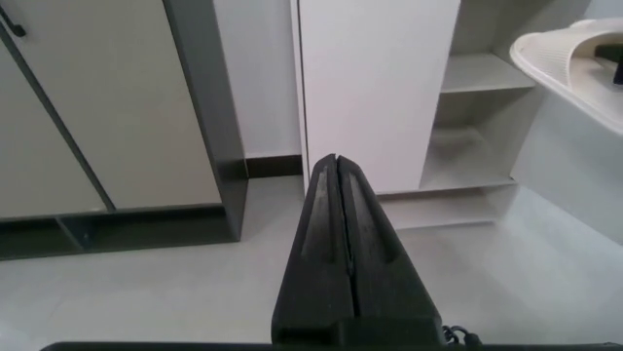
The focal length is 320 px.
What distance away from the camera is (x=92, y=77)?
1.772 ft

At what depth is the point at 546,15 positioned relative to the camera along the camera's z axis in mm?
619

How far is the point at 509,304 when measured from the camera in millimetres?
701

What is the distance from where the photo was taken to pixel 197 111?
23.18 inches

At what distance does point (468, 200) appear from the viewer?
89.5 cm

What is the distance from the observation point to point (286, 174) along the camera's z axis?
1.049 m

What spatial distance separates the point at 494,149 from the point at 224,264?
0.761m

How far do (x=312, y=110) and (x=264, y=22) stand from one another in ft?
1.058

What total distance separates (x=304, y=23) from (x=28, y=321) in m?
0.877

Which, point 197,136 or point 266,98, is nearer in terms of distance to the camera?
point 197,136

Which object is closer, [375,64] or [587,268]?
[375,64]

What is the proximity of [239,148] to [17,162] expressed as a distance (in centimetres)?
49.0

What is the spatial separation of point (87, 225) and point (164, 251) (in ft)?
0.680

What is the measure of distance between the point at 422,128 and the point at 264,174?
1.834 ft

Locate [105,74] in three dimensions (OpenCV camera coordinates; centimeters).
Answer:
(-34.7, -18.1, 53.7)

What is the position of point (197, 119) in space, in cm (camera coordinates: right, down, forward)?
(-21.2, -11.5, 59.9)

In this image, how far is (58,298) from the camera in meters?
0.754

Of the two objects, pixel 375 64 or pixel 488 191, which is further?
pixel 488 191

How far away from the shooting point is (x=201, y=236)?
0.828 meters

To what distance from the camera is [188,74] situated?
54.4 cm

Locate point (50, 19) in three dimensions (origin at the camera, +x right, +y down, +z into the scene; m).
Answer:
(-0.395, -0.247, 0.480)
